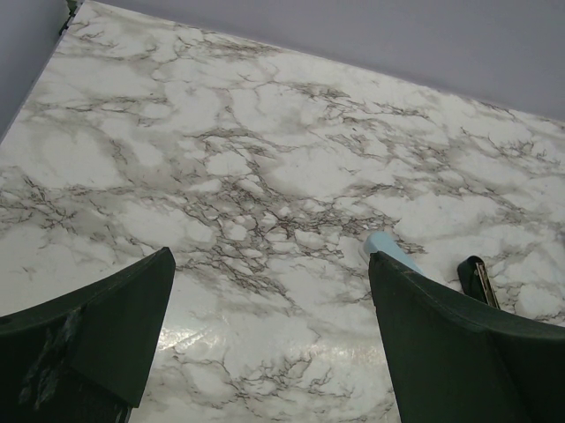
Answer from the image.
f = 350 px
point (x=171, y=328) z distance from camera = 36.0 centimetres
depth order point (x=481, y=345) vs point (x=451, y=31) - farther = Point (x=451, y=31)
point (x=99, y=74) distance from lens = 47.8 centimetres
